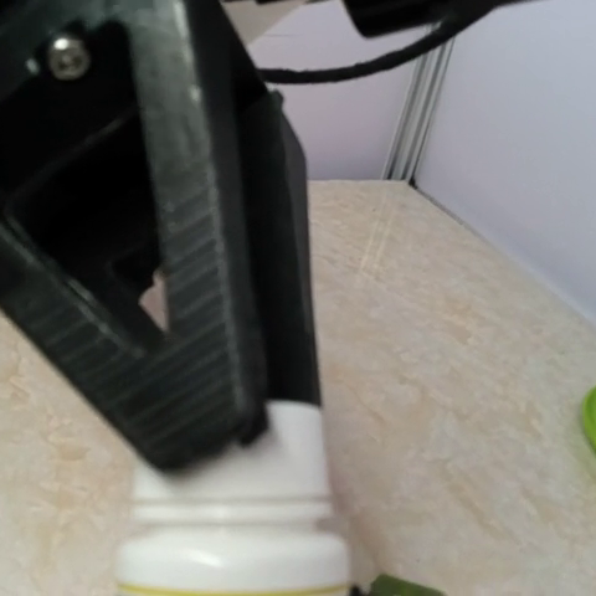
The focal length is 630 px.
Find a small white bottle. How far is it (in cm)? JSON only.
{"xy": [225, 528], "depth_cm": 7.5}
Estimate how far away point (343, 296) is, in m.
0.590
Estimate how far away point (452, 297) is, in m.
0.624
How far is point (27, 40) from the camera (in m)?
0.092
